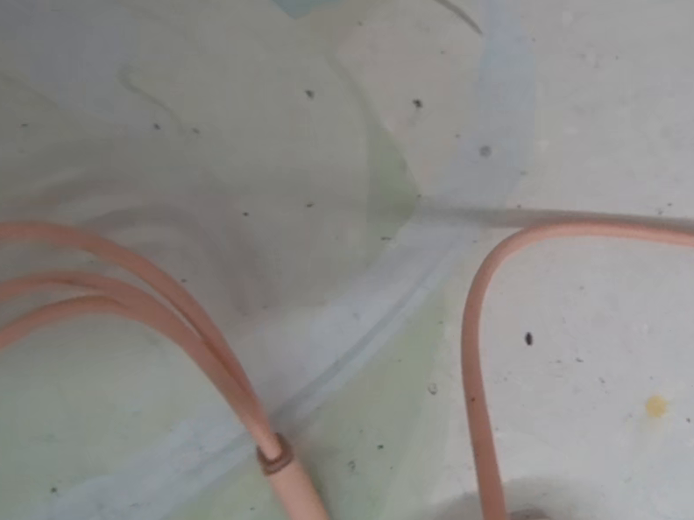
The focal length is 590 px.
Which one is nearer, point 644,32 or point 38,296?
point 644,32

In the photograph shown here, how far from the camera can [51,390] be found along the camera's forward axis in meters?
0.166

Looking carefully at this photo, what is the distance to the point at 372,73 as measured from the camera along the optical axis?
5.75 inches

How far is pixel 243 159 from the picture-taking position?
153 mm

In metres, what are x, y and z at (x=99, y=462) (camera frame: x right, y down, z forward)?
(-0.057, 0.047, 0.166)

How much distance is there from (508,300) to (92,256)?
98 mm

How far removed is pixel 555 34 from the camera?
0.453 ft

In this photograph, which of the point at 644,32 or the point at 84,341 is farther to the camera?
the point at 84,341

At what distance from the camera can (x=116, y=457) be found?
0.165m

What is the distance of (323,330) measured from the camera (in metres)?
0.154

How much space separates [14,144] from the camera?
16.0cm

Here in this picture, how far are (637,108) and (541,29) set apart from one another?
0.100 ft

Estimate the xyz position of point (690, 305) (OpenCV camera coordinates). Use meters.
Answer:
(0.090, 0.011, 0.139)

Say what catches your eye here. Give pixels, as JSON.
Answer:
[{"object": "salmon cable", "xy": [480, 411]}]

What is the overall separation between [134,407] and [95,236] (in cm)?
3.9

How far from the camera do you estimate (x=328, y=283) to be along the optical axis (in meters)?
0.153

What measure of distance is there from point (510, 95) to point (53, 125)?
10.4 centimetres

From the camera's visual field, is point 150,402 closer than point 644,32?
No
